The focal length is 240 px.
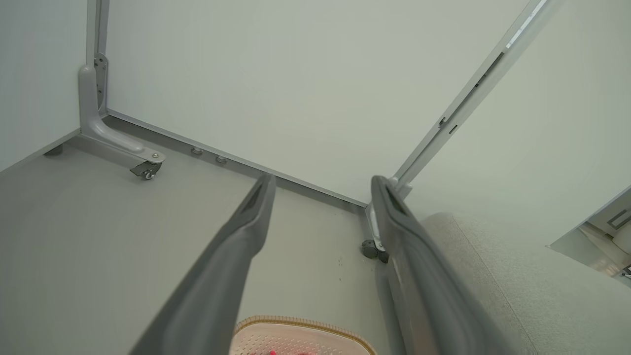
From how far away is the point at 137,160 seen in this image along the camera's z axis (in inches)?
27.29

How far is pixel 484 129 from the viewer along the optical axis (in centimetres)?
83.1

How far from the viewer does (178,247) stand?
2.022 feet

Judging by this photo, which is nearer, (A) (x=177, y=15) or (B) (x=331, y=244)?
(A) (x=177, y=15)

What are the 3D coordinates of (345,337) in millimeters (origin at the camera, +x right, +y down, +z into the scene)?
(59, 299, 472)

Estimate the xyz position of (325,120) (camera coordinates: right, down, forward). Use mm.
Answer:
(32, -224, 801)

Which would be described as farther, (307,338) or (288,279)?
(288,279)

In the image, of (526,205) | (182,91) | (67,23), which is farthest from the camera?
(526,205)

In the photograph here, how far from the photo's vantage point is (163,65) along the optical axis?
2.225 feet

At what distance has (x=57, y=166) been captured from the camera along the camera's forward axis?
614mm

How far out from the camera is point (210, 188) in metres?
0.82

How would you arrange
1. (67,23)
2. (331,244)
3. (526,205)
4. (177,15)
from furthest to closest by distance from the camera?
(526,205) > (331,244) > (177,15) > (67,23)

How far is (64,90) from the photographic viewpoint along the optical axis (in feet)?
1.73

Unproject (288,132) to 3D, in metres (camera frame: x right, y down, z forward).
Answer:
(-0.095, -0.189, 0.820)

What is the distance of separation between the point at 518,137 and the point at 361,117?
599mm

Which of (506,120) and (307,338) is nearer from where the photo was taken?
(307,338)

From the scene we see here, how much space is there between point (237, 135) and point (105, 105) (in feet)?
1.38

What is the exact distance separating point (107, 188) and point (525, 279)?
106.4 centimetres

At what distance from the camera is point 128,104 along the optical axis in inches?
29.10

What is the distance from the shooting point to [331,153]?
87.4 cm

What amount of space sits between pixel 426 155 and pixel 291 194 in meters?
0.55

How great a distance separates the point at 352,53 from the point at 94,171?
81.0 centimetres

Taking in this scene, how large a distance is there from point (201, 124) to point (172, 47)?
0.757ft
